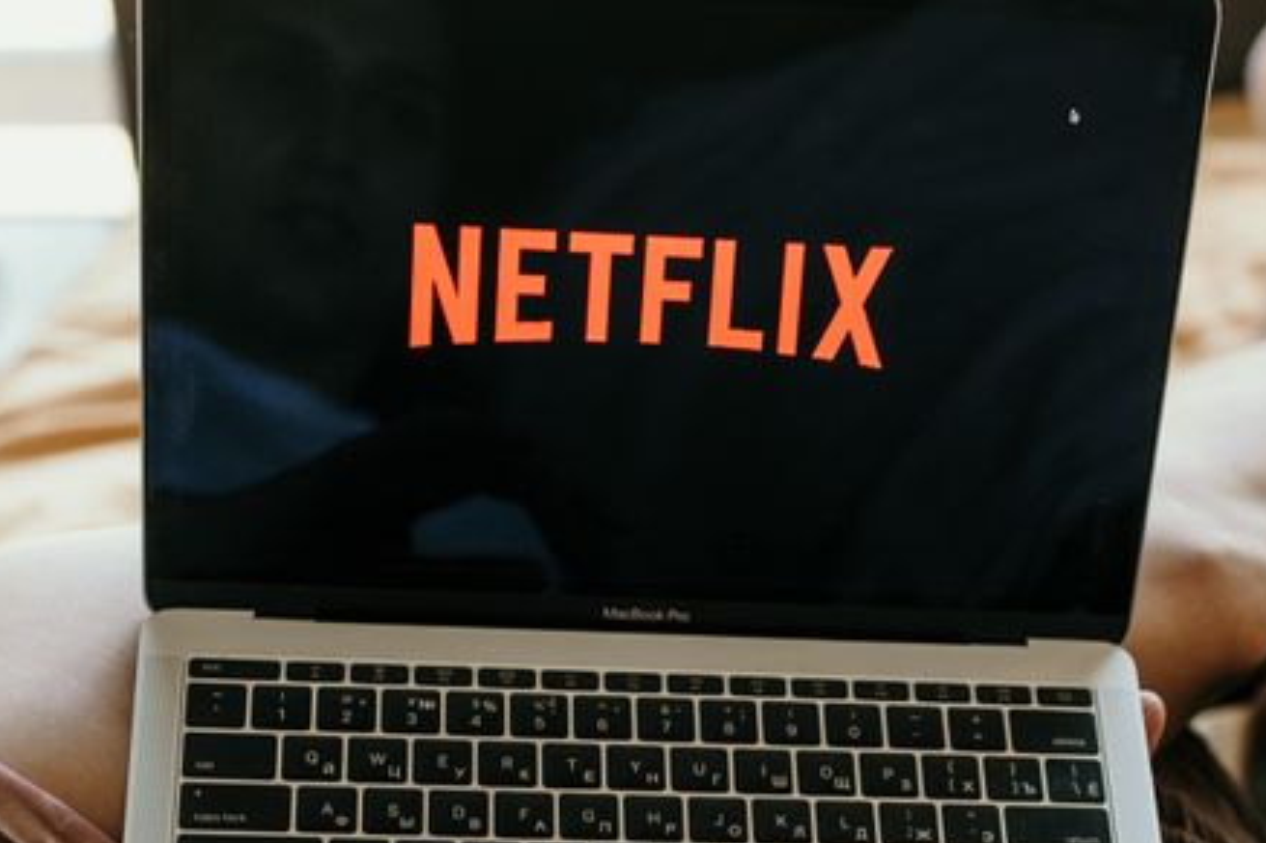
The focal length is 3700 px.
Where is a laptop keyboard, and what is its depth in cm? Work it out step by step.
Location: (644, 806)
Edges: (186, 786), (1105, 827)
Span in the image = √((1105 − 186)² + (827 − 786)²) = 920 px
True span ≈ 26.3 cm
Distance = focal length × true span / span in the image = 3700 × 26.3 / 920 = 105.8 cm
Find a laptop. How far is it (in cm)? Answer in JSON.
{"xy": [673, 540], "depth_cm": 109.1}
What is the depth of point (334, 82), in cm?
102.6
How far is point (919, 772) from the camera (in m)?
1.07
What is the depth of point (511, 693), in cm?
107.9
